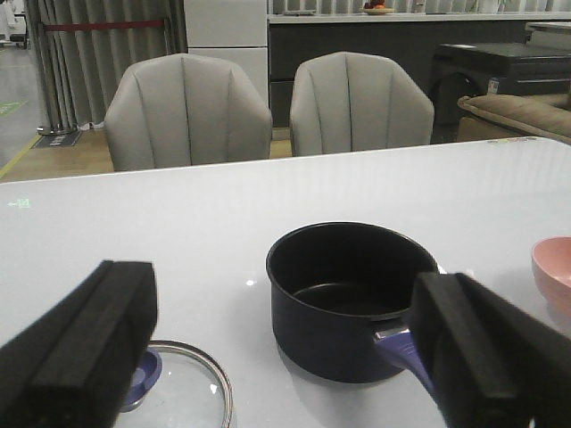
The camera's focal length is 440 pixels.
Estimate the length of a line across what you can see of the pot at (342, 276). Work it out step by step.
Real span ≈ 17.3 cm
Edges: (345, 382), (354, 223)
Span in the image = √((354 − 345)² + (382 − 223)²) = 159 px
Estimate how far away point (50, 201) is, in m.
0.772
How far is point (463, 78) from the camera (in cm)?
217.5
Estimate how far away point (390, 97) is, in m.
1.434
